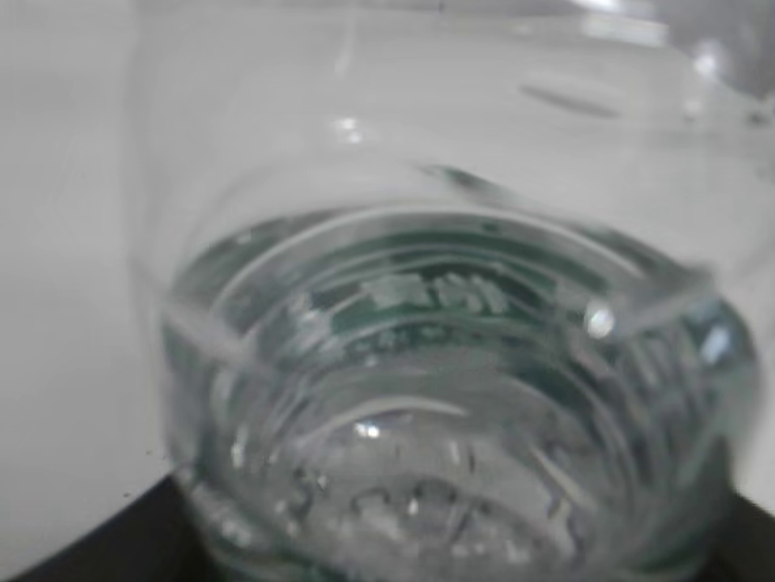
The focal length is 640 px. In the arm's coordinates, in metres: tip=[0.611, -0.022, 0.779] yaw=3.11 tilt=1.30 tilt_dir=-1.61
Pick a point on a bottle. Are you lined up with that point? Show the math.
Bottle: pixel (459, 386)
Where the gripper would land if it went straight down: (417, 554)
Offset right in the picture ~ 0.012 m
Offset up in the picture ~ 0.053 m
Picture right, in the arm's axes = (cos(yaw), sin(yaw)) = (cos(3.11), sin(3.11)) = (-1.000, 0.032)
Picture up, in the arm's axes = (-sin(yaw), cos(yaw)) = (-0.032, -1.000)
Move = offset right * picture right + offset up * picture up = 0.012 * (-1.000, 0.032) + 0.053 * (-0.032, -1.000) = (-0.014, -0.053) m
New position = tip + move = (0.611, -0.022) + (-0.014, -0.053) = (0.597, -0.075) m
Distance to move = sqrt((-0.014)**2 + (-0.053)**2) = 0.055 m
Lined up (within 0.02 m)? 0.055 >= 0.02, so no
